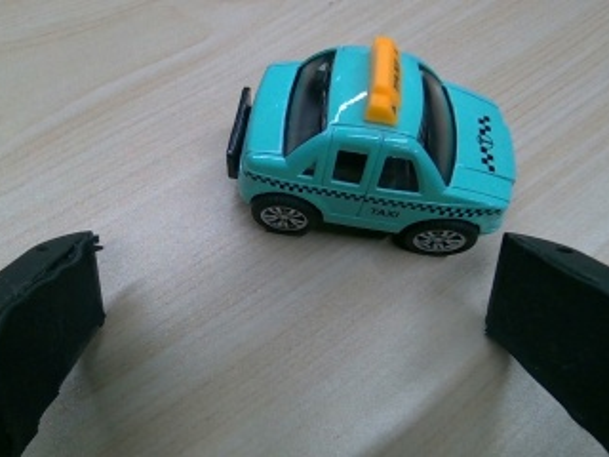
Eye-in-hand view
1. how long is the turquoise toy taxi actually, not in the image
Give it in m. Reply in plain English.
The estimate for the length of the turquoise toy taxi is 0.067 m.
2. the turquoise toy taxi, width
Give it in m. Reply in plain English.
The real-world width of the turquoise toy taxi is close to 0.042 m.
